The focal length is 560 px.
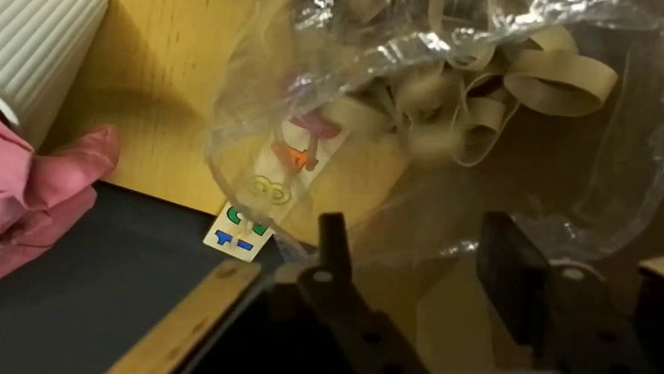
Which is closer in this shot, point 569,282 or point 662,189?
point 569,282

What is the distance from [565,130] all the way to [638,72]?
5.8 centimetres

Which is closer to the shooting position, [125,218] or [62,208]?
[62,208]

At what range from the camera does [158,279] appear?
51.0 centimetres

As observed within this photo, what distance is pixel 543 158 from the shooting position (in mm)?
250

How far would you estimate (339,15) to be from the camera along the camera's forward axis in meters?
0.162

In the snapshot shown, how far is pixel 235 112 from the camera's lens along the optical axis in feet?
0.529

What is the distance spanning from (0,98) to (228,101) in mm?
171

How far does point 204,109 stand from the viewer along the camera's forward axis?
45.5 centimetres

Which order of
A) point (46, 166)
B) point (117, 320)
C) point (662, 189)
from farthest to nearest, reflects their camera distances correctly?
point (117, 320) > point (46, 166) > point (662, 189)

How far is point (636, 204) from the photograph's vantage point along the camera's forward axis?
0.616 feet

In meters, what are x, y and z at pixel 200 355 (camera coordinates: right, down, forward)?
(-0.023, 0.029, 0.097)

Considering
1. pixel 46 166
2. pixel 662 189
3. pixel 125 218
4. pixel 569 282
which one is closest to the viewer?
pixel 569 282

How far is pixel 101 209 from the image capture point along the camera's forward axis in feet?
1.726

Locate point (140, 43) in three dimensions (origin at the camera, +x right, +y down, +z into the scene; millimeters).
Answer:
(-145, -108, 422)

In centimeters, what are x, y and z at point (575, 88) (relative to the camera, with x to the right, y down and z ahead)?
(9.9, -4.0, 23.1)

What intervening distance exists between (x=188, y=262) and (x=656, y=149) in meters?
0.434

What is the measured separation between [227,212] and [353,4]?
379 millimetres

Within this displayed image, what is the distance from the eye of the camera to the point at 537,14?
5.69 inches

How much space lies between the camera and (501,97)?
10.25 inches

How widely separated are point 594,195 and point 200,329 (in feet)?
0.529

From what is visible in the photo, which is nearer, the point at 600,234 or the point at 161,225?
the point at 600,234

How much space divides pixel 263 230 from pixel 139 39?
0.670ft
